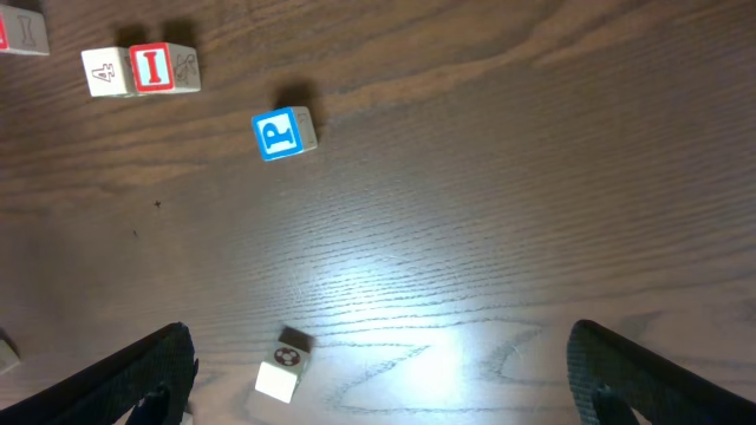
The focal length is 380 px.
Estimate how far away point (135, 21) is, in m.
0.278
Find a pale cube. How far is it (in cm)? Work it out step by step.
Position in the image: (163, 60)
Edges: (164, 42), (166, 92)
Size in pixels = √((166 − 164)² + (92 − 42)²) = 50 px
True size ≈ 3.1 cm
Depth = focal length × true size / size in pixels = 380 × 3.1 / 50 = 23.6 cm
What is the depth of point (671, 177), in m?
0.238
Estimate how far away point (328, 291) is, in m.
0.306
